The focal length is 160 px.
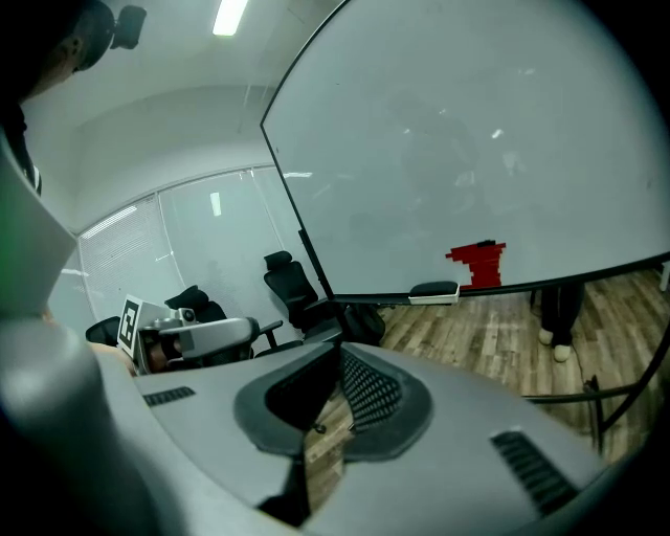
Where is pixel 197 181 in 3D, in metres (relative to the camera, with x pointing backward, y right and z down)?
(-1.130, -1.343, -0.820)

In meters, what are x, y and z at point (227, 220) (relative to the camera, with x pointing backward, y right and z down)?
(-1.298, -1.023, -0.433)

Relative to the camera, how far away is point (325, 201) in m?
0.43

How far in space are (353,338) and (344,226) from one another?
0.48 metres

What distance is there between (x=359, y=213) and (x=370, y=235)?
59mm

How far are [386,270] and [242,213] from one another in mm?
1550

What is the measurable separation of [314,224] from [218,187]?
1.48 m

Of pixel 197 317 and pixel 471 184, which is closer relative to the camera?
pixel 471 184

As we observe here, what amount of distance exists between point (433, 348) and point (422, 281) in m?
0.87

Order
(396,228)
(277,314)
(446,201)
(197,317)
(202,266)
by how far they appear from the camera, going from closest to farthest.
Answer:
(446,201) → (396,228) → (197,317) → (202,266) → (277,314)

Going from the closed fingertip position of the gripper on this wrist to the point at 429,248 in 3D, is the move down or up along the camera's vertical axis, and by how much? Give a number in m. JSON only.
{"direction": "up", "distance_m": 0.087}

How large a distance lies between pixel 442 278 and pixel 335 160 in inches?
14.49

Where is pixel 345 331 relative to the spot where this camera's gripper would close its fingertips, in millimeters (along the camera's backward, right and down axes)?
(-514, 50, 217)

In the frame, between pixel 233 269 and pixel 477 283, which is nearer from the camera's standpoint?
pixel 477 283

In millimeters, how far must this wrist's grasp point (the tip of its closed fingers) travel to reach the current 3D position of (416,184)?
295

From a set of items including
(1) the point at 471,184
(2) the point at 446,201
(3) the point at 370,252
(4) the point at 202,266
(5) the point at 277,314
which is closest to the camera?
(1) the point at 471,184

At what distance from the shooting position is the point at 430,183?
0.771 ft

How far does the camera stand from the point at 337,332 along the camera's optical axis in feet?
2.09

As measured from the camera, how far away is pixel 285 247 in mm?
1604

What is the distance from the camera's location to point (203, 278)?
1.12 meters

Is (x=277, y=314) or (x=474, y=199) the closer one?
(x=474, y=199)

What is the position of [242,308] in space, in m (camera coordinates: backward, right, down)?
(-1.279, -0.840, 0.383)

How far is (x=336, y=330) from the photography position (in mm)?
652

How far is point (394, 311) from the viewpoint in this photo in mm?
1477

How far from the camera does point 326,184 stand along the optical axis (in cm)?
40.4

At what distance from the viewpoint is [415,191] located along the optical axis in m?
0.26

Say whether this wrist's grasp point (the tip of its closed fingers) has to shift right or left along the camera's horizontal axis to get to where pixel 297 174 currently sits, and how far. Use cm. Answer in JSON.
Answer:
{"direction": "left", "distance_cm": 11.6}
